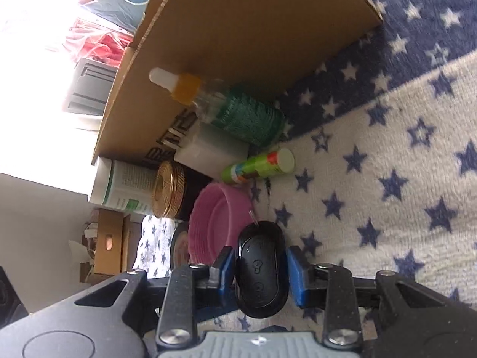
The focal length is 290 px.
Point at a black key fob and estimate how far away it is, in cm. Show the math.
Pixel: (261, 270)
Endpoints: (259, 221), (264, 318)
Apparent size = √((264 − 259)² + (318 − 221)²) = 97 px
True size ≈ 5.1 cm
Distance from the camera = focal length × true size ÷ apparent size = 290 × 5.1 ÷ 97 = 15.2 cm
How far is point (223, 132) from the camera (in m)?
0.237
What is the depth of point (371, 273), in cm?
13.3
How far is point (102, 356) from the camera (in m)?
0.046
